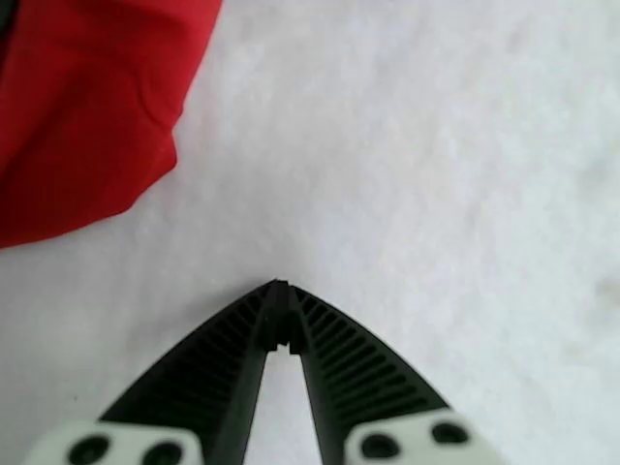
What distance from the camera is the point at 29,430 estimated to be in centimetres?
13.7

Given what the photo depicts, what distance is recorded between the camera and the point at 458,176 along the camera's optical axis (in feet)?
0.398

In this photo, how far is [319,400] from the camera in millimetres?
86

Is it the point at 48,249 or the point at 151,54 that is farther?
the point at 48,249

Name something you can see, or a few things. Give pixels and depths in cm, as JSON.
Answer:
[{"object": "red shirt", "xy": [86, 107], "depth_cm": 9.0}]

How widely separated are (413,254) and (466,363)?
0.037m

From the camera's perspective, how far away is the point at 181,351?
0.097 m

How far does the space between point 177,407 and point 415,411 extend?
0.145 ft

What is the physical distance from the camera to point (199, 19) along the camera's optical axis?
8.7cm

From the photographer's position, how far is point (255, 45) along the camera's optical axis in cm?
11.5

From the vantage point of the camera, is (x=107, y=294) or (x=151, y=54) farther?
(x=107, y=294)

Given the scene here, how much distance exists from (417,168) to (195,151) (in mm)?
61

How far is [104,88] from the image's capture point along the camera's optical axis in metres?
0.089

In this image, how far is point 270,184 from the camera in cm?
12.3

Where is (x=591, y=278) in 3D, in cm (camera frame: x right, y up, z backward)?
(8.0, -1.3, -12.5)

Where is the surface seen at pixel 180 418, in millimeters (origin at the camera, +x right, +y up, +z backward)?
(-24, -33, -79)

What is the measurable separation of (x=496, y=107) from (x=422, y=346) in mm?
70
